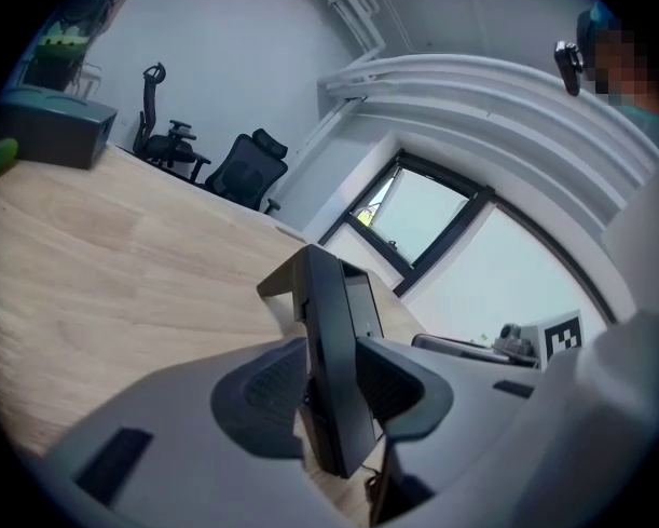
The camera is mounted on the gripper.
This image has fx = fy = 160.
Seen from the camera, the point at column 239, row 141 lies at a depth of 1.03 m.
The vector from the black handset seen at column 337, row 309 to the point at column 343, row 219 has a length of 1.50 m.
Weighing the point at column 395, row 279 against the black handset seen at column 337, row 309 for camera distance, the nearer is the black handset seen at column 337, row 309.
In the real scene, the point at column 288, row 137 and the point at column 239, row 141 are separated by 0.86 m, point to point.
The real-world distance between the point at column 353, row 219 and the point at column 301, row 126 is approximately 1.40 m.
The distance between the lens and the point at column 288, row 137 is 1.65 m.
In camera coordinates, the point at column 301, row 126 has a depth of 1.62 m.
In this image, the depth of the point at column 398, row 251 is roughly 1.43 m.
